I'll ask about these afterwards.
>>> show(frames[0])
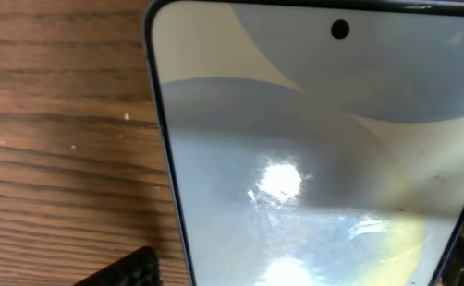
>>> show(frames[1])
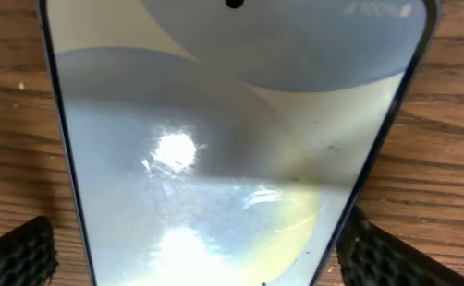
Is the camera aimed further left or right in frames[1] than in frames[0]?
right
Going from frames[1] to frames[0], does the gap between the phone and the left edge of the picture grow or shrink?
grow
